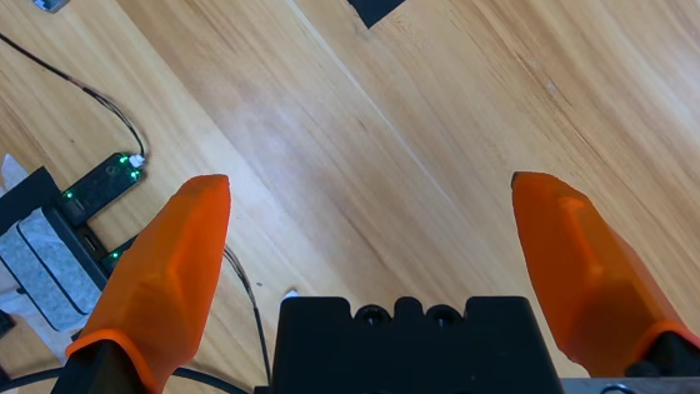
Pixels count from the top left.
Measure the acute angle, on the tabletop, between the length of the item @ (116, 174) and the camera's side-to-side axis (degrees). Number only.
36
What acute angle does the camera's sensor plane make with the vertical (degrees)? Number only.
83
